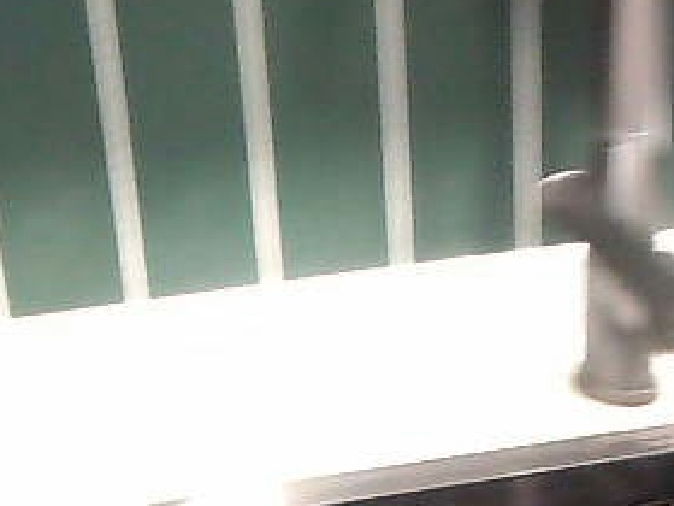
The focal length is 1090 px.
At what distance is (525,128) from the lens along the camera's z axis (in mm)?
626

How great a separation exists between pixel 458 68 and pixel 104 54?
0.633ft

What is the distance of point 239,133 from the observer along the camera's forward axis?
58.3 cm

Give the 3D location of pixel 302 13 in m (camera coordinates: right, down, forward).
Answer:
(-0.018, -0.126, 0.571)

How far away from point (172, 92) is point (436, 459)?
22.7cm

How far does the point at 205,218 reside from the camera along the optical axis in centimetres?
59.2

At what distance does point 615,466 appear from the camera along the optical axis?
1.751 feet

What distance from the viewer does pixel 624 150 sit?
0.55 m

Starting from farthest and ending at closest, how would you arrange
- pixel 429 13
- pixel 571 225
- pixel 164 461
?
pixel 429 13 > pixel 164 461 > pixel 571 225

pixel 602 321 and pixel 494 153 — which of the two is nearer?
pixel 602 321

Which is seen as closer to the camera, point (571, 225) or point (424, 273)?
point (571, 225)

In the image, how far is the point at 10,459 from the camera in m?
0.55

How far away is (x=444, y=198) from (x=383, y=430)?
137 millimetres

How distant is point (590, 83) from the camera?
628 mm

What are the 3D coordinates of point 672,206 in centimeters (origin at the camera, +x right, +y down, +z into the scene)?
(19.4, -2.8, 66.8)

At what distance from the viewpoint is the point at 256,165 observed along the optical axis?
0.59 metres

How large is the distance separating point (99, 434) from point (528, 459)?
21.7 cm
